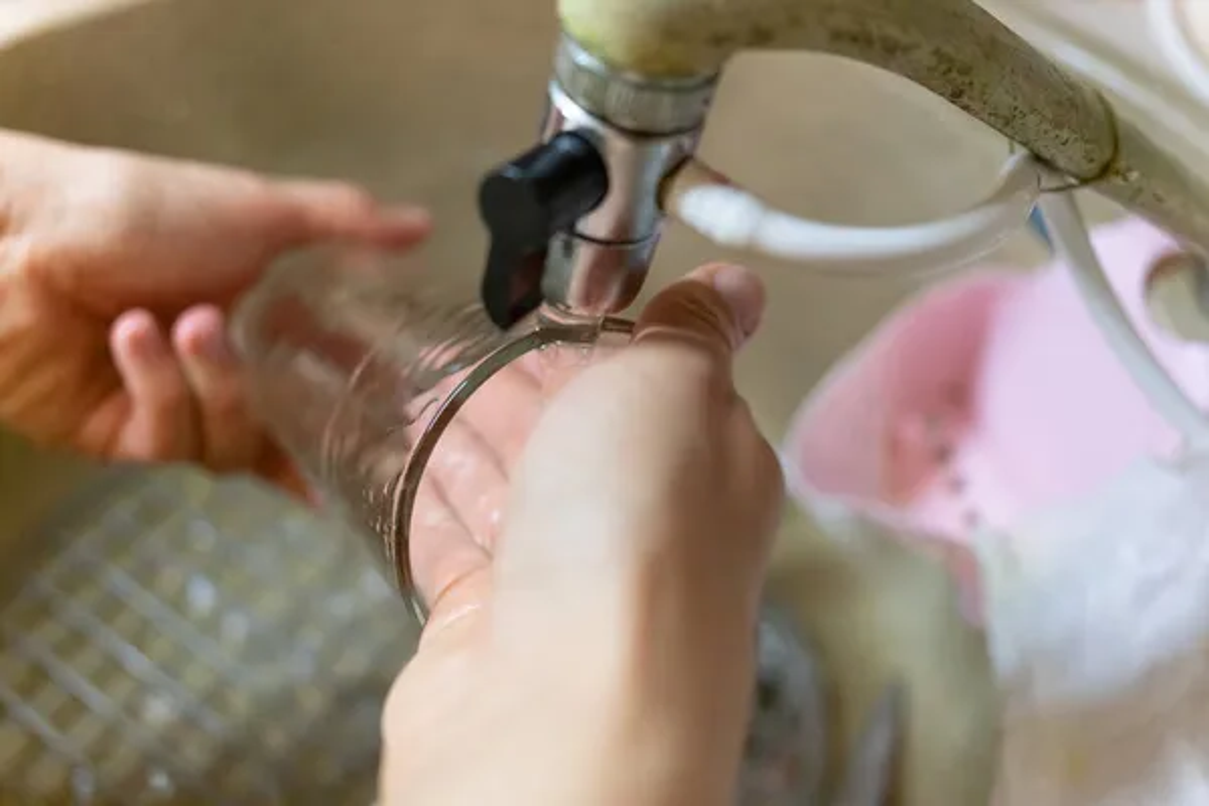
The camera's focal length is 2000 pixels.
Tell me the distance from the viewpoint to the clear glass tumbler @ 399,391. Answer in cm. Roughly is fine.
It's about 63 cm away.
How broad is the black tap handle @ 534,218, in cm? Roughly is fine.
About 2 cm, judging by the image.
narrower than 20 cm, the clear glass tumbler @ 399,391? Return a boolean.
true
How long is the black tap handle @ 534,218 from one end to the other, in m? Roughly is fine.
I'd say 0.04 m.
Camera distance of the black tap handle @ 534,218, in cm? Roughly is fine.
I'd estimate 44 cm.
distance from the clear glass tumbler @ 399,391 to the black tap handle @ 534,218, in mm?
It comes to 202 mm.
